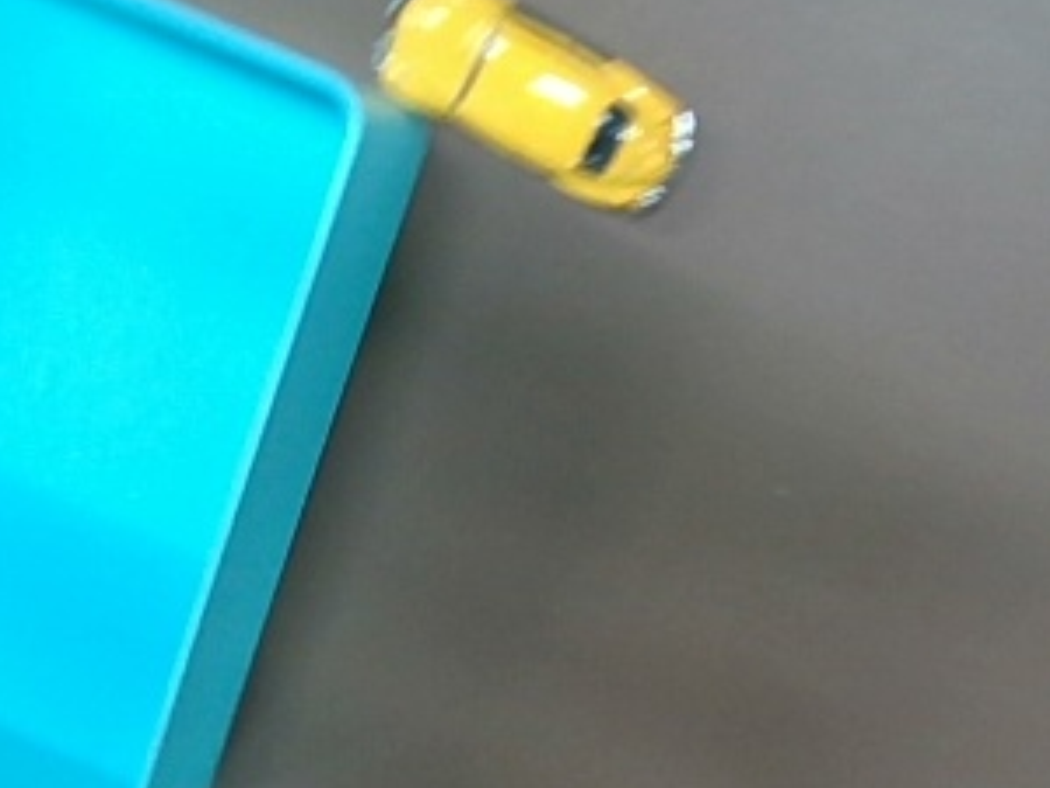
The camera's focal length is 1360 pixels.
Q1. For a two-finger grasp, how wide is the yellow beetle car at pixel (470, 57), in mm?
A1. Approx. 45mm.

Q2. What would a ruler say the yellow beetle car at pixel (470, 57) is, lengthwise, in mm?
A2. Approx. 113mm.

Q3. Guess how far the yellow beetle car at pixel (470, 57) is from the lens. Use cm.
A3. Approx. 45.4cm.

